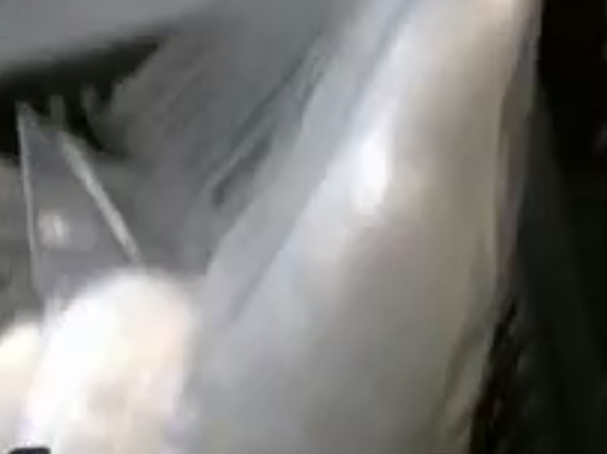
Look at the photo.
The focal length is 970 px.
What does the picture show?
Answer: A blurry close-up of a large, shiny whitish item that looks wrapped in plastic, with pale rounded shapes at the lower left and dark areas on the right.
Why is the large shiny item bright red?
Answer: It isn't red; the large shiny item is whitish.
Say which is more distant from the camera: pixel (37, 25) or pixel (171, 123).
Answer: Pixel (37, 25)
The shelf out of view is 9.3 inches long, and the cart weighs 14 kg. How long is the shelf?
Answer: 9.3 inches
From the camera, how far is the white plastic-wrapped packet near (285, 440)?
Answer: 10.3 cm
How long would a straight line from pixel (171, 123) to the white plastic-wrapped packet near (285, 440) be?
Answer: 8.5 cm
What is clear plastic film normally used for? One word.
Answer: Packaging
